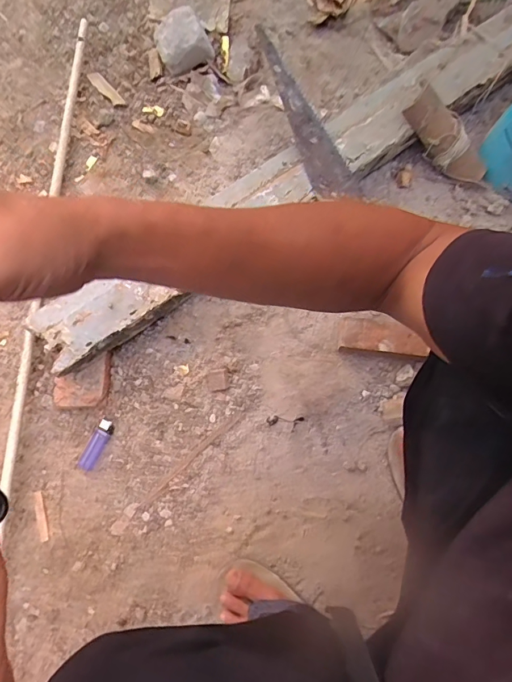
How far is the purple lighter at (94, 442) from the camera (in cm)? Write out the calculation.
Edges: (109, 420), (83, 470)
Actual size: about 9.1 cm
Size in the image = sqrt((109 - 83)^2 + (470 - 420)^2) = 56 px
Focal length: about 440 px
Distance = focal length * actual size / size in the image = 440 * 9.1 / 56 = 71.5 cm
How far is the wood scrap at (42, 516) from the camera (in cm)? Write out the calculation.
Edges: (37, 491), (44, 542)
Actual size: about 8.0 cm
Size in the image = sqrt((44 - 37)^2 + (542 - 491)^2) = 51 px
Distance = focal length * actual size / size in the image = 440 * 8.0 / 51 = 69.0 cm
